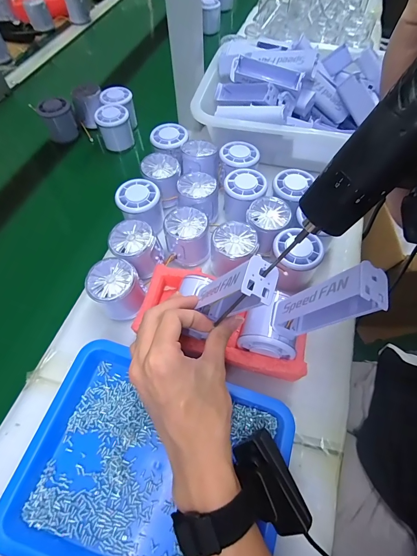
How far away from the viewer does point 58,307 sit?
3.079 ft

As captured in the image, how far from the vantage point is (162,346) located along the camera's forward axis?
22.9 cm

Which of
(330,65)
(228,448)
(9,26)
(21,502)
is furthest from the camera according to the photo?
(9,26)

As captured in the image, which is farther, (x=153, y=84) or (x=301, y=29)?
(x=153, y=84)

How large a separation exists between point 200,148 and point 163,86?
520mm

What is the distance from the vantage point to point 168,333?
239 millimetres

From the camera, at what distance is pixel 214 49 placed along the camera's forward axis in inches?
31.38

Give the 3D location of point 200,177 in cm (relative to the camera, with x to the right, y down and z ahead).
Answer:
(-1.1, -13.9, 42.5)

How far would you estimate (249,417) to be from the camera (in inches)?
11.73

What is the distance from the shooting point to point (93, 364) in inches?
12.66

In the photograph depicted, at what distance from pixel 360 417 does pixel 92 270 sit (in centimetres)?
44.2

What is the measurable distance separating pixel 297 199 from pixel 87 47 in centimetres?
84.5

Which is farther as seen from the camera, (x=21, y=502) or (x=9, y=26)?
(x=9, y=26)

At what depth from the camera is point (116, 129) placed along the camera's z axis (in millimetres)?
521

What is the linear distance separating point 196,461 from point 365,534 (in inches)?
12.85

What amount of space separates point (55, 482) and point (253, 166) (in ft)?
1.389

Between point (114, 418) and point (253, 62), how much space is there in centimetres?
50.2

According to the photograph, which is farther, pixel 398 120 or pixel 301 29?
pixel 301 29

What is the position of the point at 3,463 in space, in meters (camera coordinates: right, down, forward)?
(-0.197, 0.179, 0.295)

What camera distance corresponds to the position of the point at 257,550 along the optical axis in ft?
0.686

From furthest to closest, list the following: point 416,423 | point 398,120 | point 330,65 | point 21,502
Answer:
point 330,65
point 416,423
point 21,502
point 398,120

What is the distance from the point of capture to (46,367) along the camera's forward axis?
341 mm

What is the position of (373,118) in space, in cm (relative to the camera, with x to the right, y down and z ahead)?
(7.8, -7.6, 14.6)
